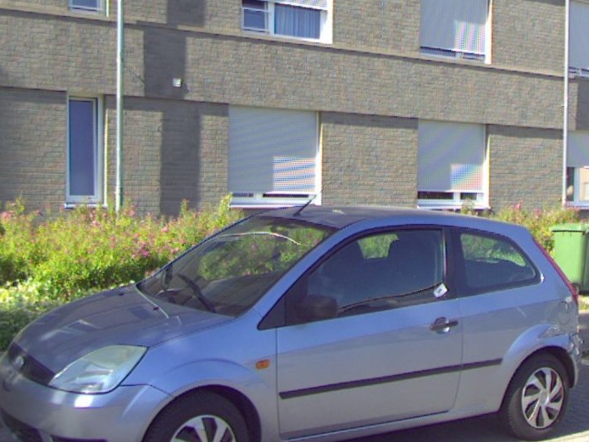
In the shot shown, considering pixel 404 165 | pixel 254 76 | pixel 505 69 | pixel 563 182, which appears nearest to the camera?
pixel 254 76

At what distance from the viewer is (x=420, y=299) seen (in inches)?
198

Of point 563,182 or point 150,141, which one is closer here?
point 150,141

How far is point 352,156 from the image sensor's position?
17.1 metres

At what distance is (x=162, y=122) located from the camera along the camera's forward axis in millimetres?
14902

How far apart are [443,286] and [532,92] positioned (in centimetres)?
1569

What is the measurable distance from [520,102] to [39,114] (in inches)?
439

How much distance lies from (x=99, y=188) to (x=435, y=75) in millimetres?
7848

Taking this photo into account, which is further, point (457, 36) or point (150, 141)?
point (457, 36)

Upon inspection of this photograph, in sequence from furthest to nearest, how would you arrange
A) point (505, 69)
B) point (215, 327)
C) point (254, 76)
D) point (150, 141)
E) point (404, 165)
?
1. point (505, 69)
2. point (404, 165)
3. point (254, 76)
4. point (150, 141)
5. point (215, 327)

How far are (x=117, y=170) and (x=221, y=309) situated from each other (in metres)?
10.5

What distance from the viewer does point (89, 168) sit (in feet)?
47.4

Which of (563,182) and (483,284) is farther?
(563,182)

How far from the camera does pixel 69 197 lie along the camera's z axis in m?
13.0

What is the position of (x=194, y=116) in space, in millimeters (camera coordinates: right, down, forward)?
(-1820, -1831, 15196)

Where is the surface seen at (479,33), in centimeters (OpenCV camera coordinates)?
(422, -410, 1893)

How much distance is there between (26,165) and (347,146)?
6404 mm

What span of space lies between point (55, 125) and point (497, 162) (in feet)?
33.3

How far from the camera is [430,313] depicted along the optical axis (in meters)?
5.01

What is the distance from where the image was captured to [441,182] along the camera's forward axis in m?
18.5

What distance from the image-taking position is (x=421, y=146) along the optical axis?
1817 cm

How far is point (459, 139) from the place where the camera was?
1880cm

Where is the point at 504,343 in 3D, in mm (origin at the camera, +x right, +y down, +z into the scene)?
(1345, 749, 5353)
